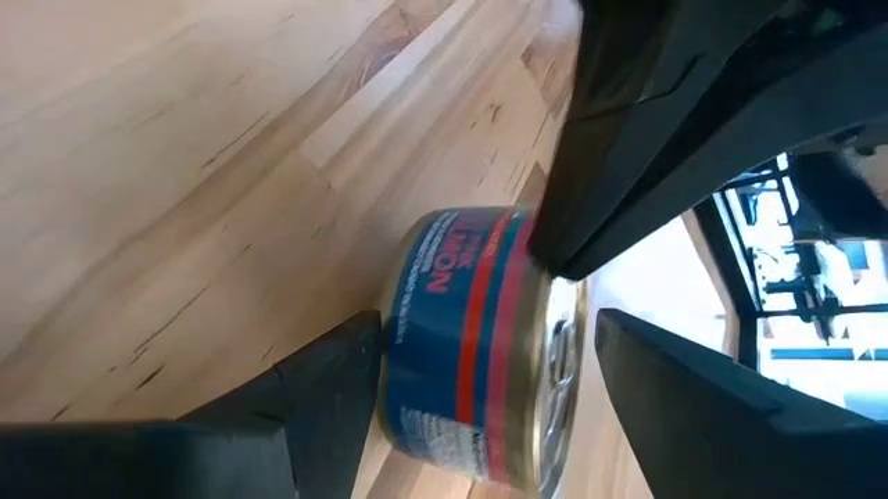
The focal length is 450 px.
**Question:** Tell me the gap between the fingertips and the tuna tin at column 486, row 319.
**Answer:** 0.9cm

